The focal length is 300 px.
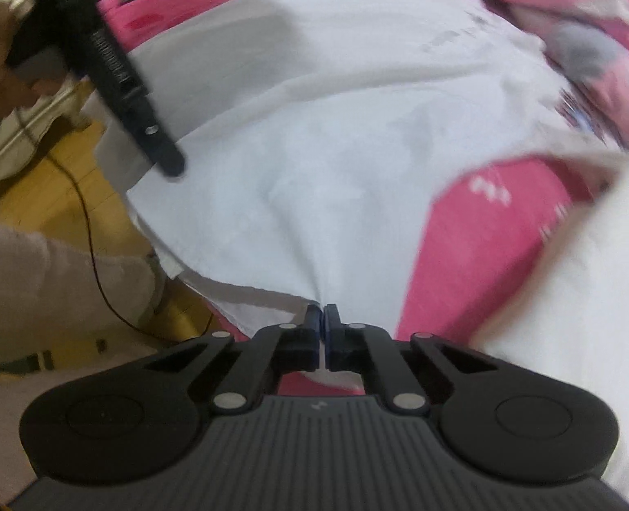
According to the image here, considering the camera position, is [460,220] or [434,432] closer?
[434,432]

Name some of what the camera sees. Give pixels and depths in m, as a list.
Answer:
- pink bed cover (485, 251): 0.219 m

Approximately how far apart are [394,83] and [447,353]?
0.896 ft

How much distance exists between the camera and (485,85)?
280 millimetres

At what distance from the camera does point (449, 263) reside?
21.1cm

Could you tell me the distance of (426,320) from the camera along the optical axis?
0.195 metres

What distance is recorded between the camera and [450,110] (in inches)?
10.05

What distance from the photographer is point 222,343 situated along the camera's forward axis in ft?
0.269

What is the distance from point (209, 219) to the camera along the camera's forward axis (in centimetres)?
18.0

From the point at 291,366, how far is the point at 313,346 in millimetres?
10

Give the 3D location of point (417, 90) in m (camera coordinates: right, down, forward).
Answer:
(0.103, -0.165, 0.262)

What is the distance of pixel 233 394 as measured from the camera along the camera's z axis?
61 millimetres

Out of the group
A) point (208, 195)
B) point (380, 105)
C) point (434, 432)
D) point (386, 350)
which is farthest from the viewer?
point (380, 105)

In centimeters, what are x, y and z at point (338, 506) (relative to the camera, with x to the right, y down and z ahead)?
(0.4, 3.8, 3.5)

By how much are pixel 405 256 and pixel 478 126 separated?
0.169 metres

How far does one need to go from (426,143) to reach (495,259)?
4.46 inches

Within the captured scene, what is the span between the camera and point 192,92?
0.792 ft

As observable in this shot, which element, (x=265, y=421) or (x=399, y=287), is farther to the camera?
(x=399, y=287)
